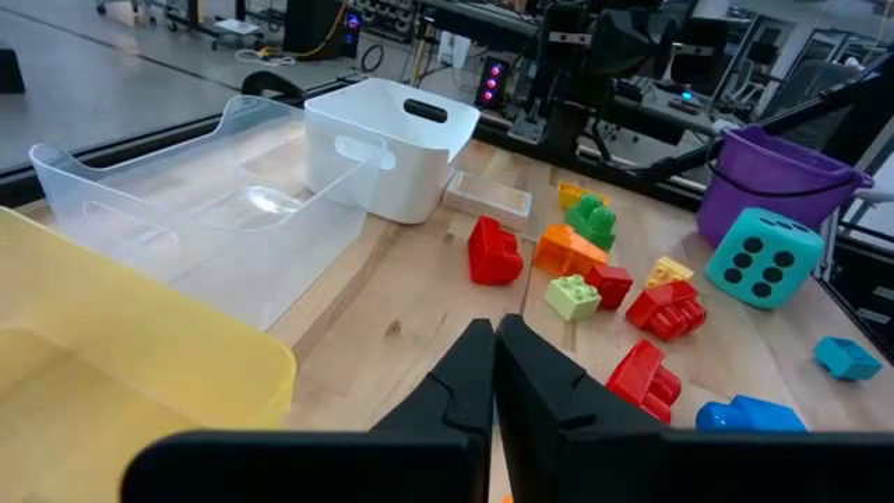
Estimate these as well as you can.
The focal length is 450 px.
Is the orange block at pixel column 566, row 253 beyond where the jaws end up after a 20 cm advance along their pointing direction? (Y/N) Y
Advance the TCP 60 cm along its approach direction: would it remain short of the small blue square block at pixel column 840, row 354? (Y/N) N
Q: in the end effector's frame, how should the end effector translate to align with the small blue square block at pixel column 840, row 354? 32.8 cm to the right and 15.8 cm down, then it's aligned.
How much lateral travel brings the tool tip in line with the orange block at pixel column 566, row 253? 9.4 cm to the right to line up with the orange block at pixel column 566, row 253.
